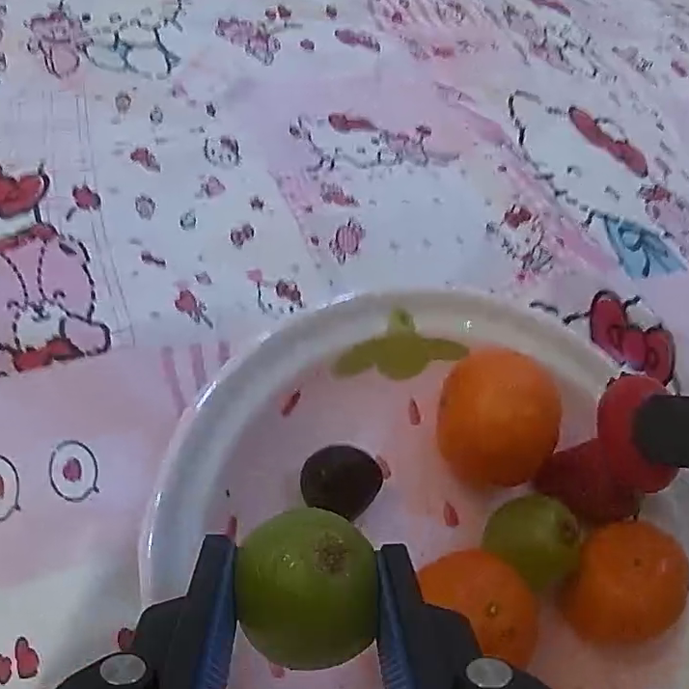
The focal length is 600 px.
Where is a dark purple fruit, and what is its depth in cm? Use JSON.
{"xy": [343, 481], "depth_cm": 17.3}
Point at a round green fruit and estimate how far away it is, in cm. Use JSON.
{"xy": [306, 601], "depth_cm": 10.6}
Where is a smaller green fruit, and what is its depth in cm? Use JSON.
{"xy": [533, 540], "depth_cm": 16.5}
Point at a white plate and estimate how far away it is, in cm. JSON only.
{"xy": [193, 466], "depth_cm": 16.1}
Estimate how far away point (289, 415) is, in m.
0.186
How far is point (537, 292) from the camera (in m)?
0.224
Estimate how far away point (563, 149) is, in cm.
28.4
